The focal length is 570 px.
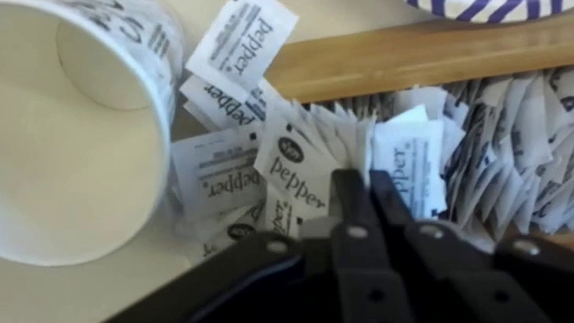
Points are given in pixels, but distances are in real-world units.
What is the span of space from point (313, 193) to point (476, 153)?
0.267 feet

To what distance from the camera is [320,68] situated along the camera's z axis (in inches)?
8.95

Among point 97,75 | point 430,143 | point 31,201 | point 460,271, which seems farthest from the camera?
point 97,75

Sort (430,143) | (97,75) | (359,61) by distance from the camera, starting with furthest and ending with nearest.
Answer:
1. (97,75)
2. (359,61)
3. (430,143)

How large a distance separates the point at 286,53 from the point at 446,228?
0.143m

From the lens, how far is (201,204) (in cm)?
21.0

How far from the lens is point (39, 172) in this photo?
219 millimetres

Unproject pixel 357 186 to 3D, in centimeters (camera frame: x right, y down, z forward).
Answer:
(1.9, 0.7, 15.7)

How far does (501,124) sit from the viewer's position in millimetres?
224

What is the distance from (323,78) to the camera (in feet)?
0.713

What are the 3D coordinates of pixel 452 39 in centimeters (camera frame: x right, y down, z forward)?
(6.7, -5.0, 23.7)

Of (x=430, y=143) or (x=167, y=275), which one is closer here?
(x=430, y=143)

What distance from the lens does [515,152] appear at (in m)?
0.226

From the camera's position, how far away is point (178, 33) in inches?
9.75

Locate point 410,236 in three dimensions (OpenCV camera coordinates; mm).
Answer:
(27, 17, 130)

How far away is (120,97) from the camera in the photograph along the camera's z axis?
0.884 ft

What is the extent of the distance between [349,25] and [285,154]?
10.5 centimetres

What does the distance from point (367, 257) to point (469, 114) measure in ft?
0.403

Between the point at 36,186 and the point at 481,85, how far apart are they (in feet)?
0.574

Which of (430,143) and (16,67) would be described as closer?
(430,143)

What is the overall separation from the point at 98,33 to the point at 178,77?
0.252ft

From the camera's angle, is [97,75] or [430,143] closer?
[430,143]

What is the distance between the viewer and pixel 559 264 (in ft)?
0.385
